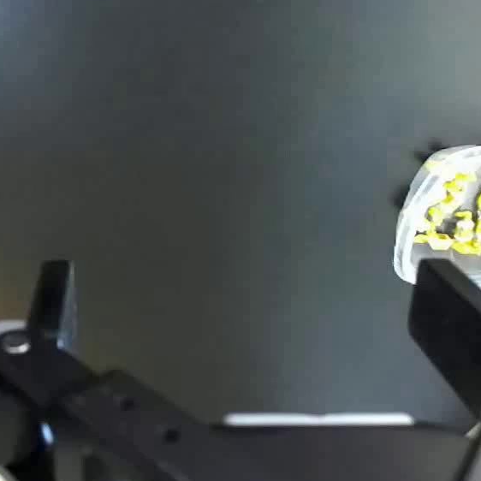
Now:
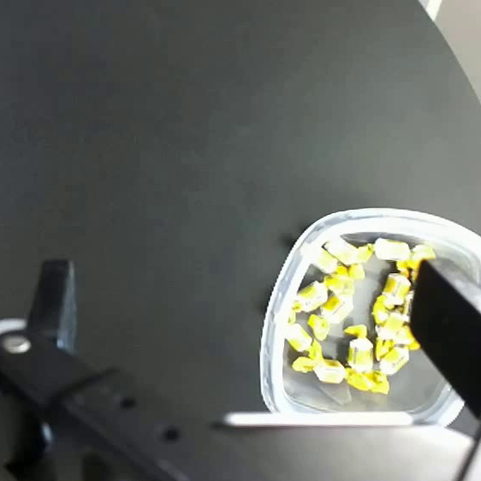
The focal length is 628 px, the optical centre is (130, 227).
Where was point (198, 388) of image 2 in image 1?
[344, 261]
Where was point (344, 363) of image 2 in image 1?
[451, 235]
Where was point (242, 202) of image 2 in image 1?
[388, 136]
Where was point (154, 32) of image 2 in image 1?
[333, 22]
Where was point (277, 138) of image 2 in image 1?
[420, 88]
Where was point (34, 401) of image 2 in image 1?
on the gripper
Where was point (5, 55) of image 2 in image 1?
[221, 54]
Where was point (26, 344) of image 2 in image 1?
on the gripper
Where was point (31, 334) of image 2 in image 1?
on the gripper
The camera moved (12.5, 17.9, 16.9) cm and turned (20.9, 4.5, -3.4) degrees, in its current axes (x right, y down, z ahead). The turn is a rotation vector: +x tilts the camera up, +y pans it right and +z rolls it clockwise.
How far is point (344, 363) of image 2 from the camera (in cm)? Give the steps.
Match in image 1: (451, 235)
Lens distortion: small
Without the rotation = (451, 235) rotated by (-20.9, -4.5, 3.4) degrees = (405, 490)
Shift in y = 490 - 363 = 127 px
Pixels from centre = 490 - 227 = 263 px
Depth = (focal length * move down - pixels from centre * move ahead) / shift = (628 * 17.9 - 263 * 16.9) / 127 = (11241.2 - 4444.7) / 127 = 6796.5 / 127 = 53.5 cm
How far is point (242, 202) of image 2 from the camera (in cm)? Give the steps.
Match in image 1: (388, 136)
Lens distortion: small
Without the rotation = (388, 136) rotated by (-20.9, -4.5, 3.4) degrees = (334, 381)
Shift in y = 381 - 202 = 179 px
Pixels from centre = 381 - 227 = 154 px
Depth = (focal length * move down - pixels from centre * move ahead) / shift = (628 * 17.9 - 154 * 16.9) / 179 = (11241.2 - 2602.6) / 179 = 8638.6 / 179 = 48.3 cm
